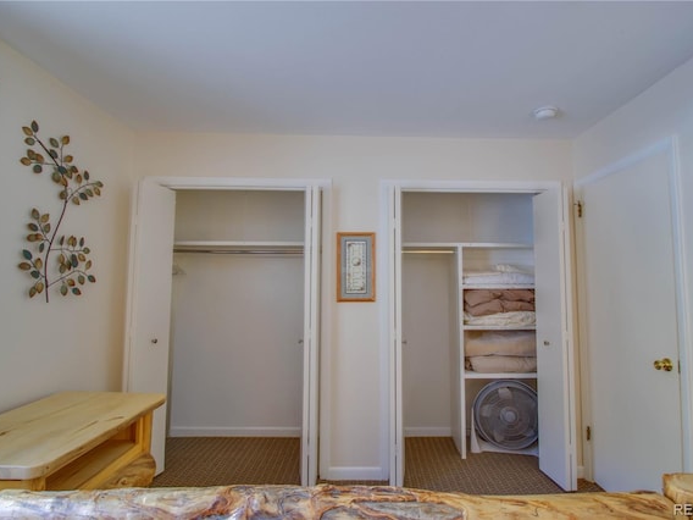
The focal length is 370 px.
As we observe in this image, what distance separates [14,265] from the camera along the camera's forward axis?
5.77 feet

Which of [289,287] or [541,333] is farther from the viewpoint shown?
[289,287]

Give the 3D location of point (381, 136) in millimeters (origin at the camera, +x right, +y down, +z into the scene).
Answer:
(254, -892, 2624)

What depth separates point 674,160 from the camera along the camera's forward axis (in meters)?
1.72

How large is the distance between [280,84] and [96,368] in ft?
6.59

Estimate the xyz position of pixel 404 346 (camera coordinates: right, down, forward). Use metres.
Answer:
(0.53, 0.77, 3.26)

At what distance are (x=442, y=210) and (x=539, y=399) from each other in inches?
67.6

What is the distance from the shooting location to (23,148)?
1807mm

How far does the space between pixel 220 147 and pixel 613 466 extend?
3.31 metres

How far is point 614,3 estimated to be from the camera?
132 cm

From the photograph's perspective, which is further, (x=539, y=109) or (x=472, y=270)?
(x=472, y=270)

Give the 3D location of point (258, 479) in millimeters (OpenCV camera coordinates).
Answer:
(-601, 1499, 2531)

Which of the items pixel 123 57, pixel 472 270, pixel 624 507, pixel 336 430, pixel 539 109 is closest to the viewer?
pixel 624 507

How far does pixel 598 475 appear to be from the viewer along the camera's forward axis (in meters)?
2.31

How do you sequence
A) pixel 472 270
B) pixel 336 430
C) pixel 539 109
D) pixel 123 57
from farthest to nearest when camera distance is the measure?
pixel 472 270, pixel 336 430, pixel 539 109, pixel 123 57

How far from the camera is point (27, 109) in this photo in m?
1.83

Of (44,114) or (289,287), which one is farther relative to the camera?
(289,287)

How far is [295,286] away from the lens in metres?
3.29

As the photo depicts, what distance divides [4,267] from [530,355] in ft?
11.0

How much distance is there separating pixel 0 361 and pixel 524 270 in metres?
3.41

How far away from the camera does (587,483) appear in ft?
7.71

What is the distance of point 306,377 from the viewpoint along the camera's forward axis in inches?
91.6

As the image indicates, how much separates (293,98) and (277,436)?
2.72 m
